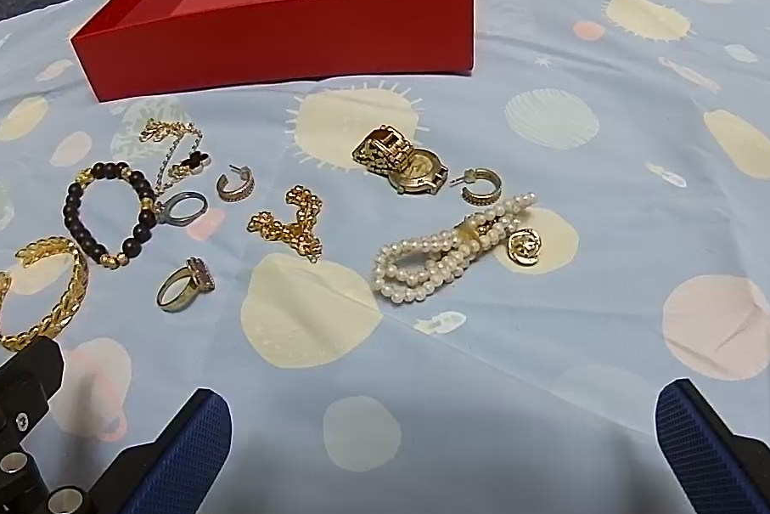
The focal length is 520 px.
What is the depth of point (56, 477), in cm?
13.2
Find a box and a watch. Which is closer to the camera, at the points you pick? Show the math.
Box: pixel (284, 41), depth: about 25.3 cm
Watch: pixel (412, 166), depth: about 22.1 cm
Depths: 22.1 < 25.3
Closer: watch
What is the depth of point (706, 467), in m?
0.085
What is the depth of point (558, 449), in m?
0.144
